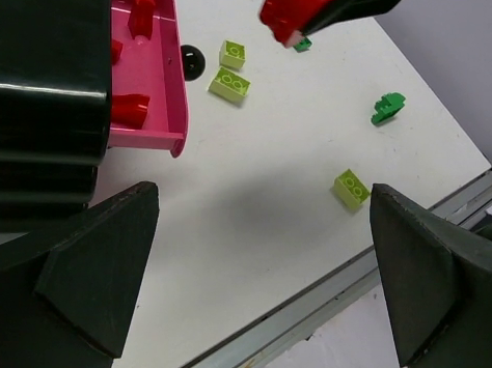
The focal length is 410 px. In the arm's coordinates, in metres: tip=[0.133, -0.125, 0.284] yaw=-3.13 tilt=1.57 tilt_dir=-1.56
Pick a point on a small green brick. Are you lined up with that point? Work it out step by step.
Small green brick: at (350, 189)
Where the gripper would land, going straight down: (116, 350)
Offset right in the picture: about 0.247 m
Offset up in the picture: about 0.221 m
Picture right, in the arm's axes = (cos(yaw), sin(yaw)) = (cos(-3.13), sin(-3.13)) = (-1.000, -0.012)
Picture up, in the arm's axes = (-sin(yaw), cos(yaw)) = (0.012, -1.000)
Move = offset right * picture right + offset up * picture up = 0.247 * (-1.000, -0.012) + 0.221 * (0.012, -1.000) = (-0.244, -0.224) m
New position = tip + move = (0.133, -0.125) + (-0.244, -0.224) = (-0.111, -0.349) m
Length of the move = sqrt((-0.244)^2 + (-0.224)^2) = 0.331 m
Lined up (within 0.02 m)? 0.331 >= 0.02, so no
